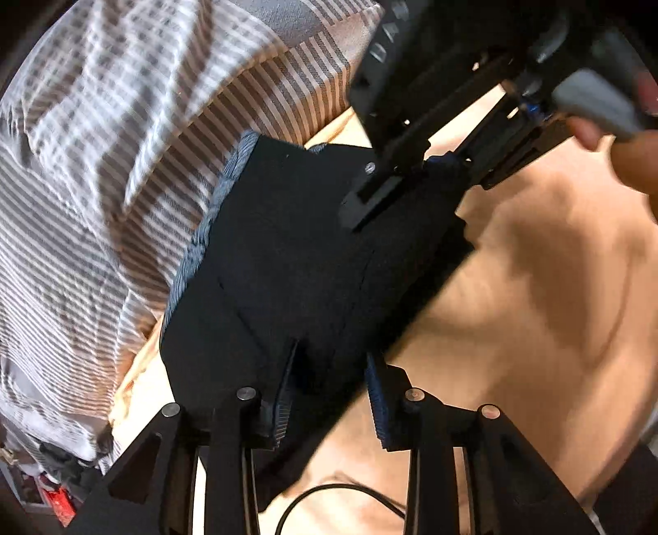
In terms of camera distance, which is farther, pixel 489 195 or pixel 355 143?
pixel 355 143

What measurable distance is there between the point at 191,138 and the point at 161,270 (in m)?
0.16

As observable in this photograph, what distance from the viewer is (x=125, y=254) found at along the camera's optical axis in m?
0.22

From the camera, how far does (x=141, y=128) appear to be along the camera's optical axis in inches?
6.13

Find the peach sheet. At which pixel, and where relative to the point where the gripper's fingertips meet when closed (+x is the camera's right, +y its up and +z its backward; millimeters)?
(535, 288), offset (149, 29, -12)

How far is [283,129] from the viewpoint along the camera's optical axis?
0.821ft

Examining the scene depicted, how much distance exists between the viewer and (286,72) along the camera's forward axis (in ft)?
0.66

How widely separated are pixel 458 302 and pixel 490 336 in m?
0.04

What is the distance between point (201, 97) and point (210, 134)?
0.04m

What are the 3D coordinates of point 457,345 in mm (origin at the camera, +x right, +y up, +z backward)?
(87, -45, -157)

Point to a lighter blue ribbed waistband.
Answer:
(206, 231)

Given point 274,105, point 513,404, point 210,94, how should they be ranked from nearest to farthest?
1. point 513,404
2. point 210,94
3. point 274,105

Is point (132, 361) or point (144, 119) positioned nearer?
point (144, 119)

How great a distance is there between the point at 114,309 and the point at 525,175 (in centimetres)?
47.3

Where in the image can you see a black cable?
[333,486]

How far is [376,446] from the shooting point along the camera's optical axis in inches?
5.98

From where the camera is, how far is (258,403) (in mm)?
76

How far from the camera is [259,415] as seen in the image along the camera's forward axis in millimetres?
73

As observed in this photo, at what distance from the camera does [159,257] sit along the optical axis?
0.25 metres

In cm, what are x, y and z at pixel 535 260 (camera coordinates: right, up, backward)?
(15.4, 1.6, -14.6)
